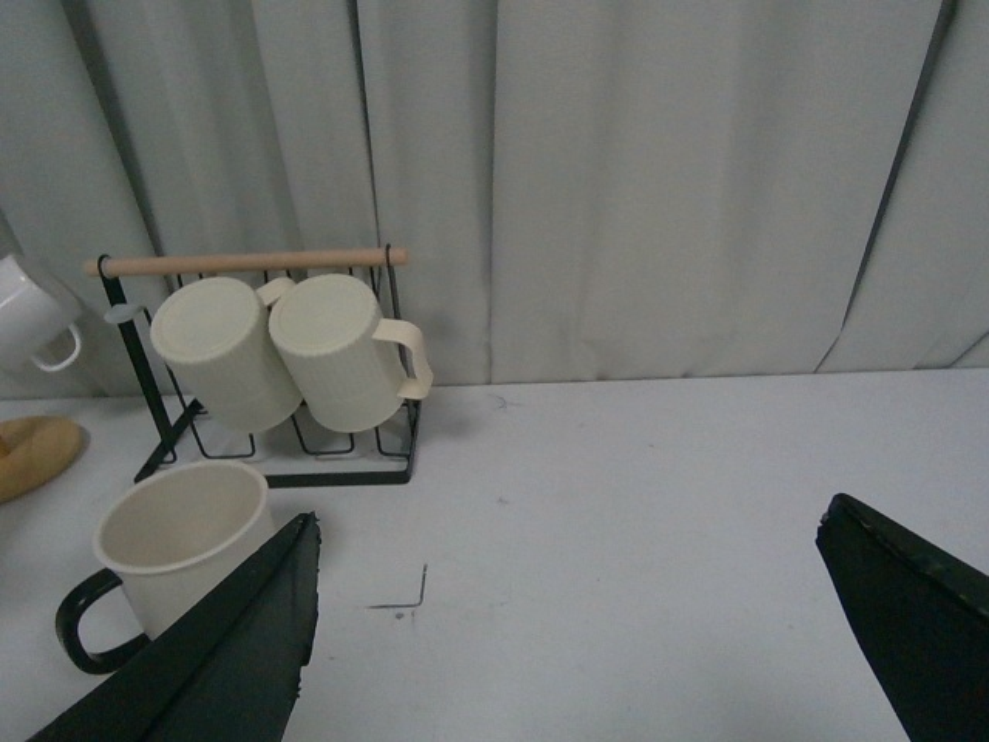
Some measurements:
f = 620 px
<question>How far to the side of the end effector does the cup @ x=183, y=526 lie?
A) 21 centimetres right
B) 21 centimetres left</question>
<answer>B</answer>
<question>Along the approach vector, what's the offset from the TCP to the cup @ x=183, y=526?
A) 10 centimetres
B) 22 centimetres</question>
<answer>B</answer>
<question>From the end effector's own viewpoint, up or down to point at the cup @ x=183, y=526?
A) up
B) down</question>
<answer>B</answer>
